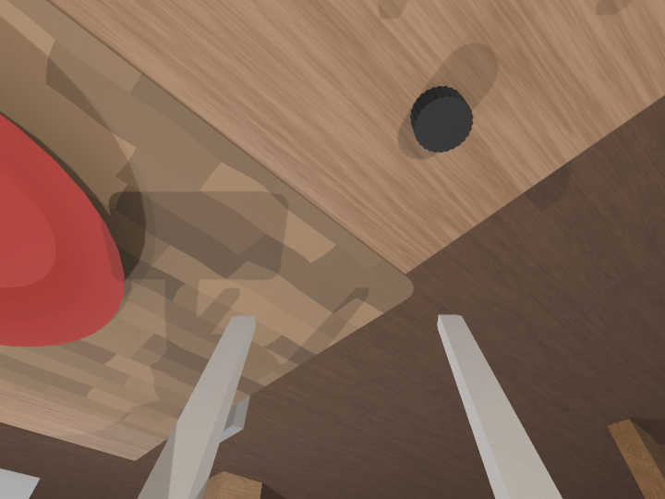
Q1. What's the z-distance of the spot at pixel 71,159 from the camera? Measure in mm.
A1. 158

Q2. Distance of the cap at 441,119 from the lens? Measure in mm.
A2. 132

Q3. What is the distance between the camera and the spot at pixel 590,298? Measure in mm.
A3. 1176

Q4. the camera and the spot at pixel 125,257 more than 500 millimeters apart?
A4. No

